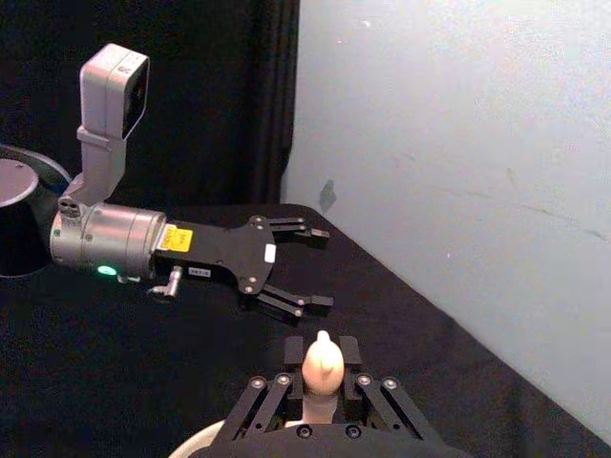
A string stretched from the spot at (106, 25) to the spot at (412, 152) would measure 64.0 centimeters.
The estimated distance from the spot at (568, 421) to the spot at (600, 340) is 8.4 centimeters.
The estimated depth of the spot at (106, 25) from the camera is 72.7 centimeters.
The nearer to the camera, of the spot at (372, 395) and the spot at (412, 152), is the spot at (372, 395).
As for the spot at (600, 340) and the spot at (21, 104), the farther away is the spot at (21, 104).
Looking through the camera, the spot at (96, 248) is about 28.6 centimeters away.
The camera is separated from the spot at (568, 421) by 35.6 centimeters.
The segment joining the spot at (372, 395) and the spot at (21, 104) has a length of 86.7 centimeters.
